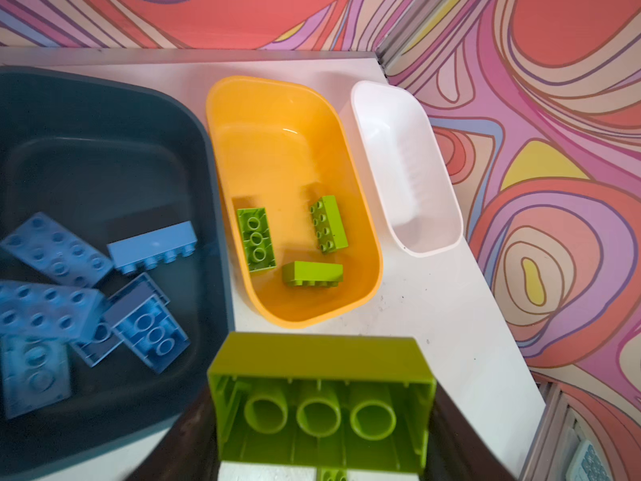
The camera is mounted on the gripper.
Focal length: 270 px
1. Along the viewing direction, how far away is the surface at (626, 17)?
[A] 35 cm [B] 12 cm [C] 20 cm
[A] 35 cm
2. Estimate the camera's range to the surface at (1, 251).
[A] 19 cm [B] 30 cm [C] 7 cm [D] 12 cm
[A] 19 cm
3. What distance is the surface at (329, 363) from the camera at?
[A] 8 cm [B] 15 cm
[A] 8 cm
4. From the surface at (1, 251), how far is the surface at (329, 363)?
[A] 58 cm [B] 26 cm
[B] 26 cm
